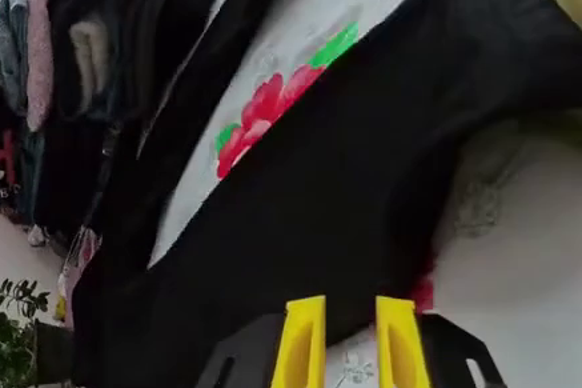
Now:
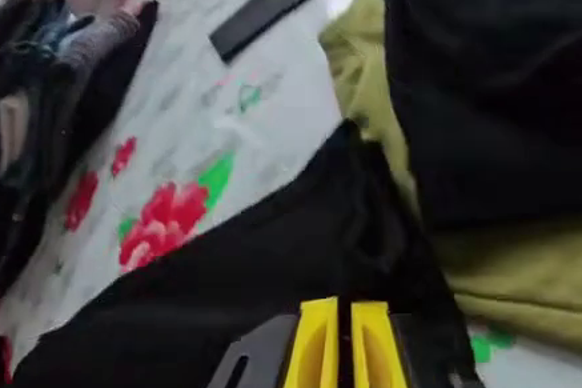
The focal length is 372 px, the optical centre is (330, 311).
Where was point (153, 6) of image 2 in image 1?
out of view
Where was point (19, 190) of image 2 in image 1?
[106, 121]
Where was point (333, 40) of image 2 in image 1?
out of view
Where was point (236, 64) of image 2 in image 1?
out of view
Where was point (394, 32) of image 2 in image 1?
out of view
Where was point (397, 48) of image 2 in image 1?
out of view
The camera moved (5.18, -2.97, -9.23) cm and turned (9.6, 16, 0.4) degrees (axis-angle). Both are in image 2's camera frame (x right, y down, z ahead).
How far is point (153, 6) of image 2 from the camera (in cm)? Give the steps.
In image 1: out of view, so can't triangulate
Depth by eye ≈ 73.7 cm
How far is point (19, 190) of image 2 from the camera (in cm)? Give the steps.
In image 1: (106, 121)
Lens distortion: too large to triangulate
Depth by eye ≈ 71.9 cm
